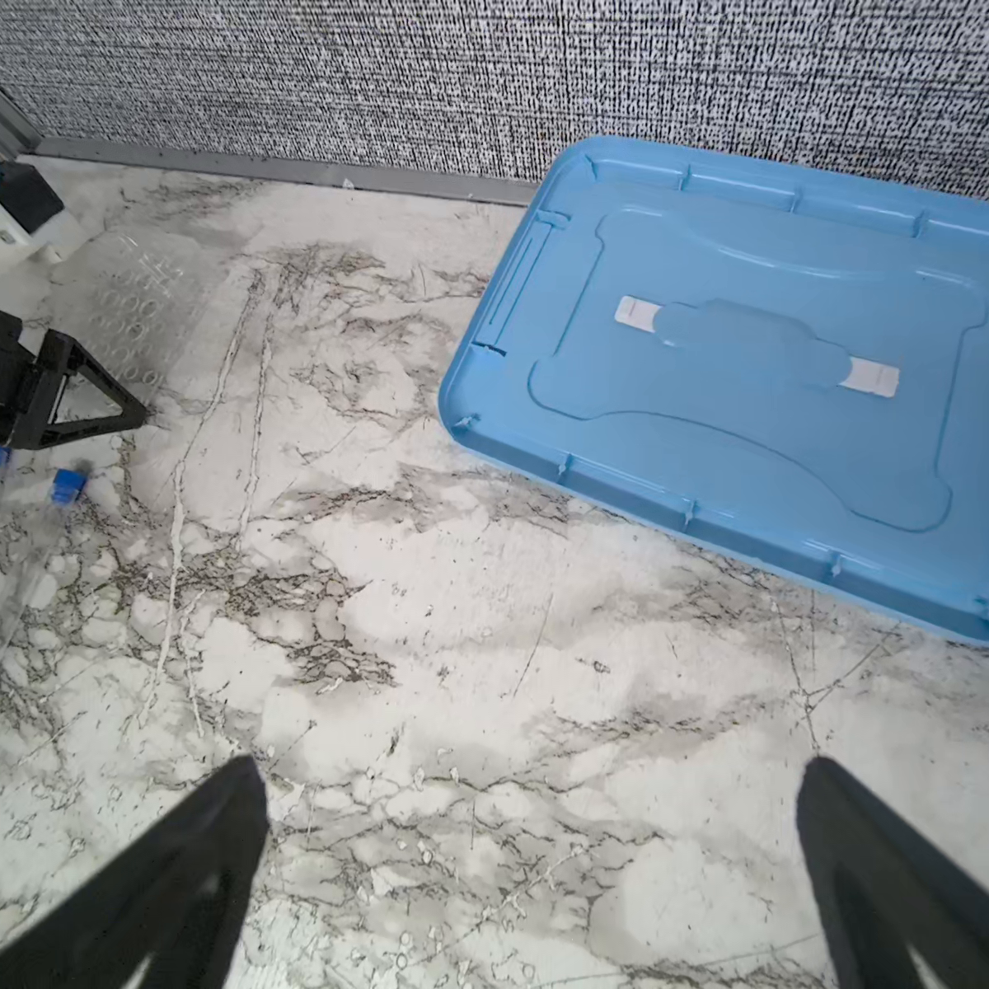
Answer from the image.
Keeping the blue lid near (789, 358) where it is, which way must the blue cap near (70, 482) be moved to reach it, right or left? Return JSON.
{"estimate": "right"}
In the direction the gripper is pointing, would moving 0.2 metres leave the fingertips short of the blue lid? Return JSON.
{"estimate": true}
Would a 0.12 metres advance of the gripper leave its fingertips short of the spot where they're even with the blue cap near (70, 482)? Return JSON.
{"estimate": true}
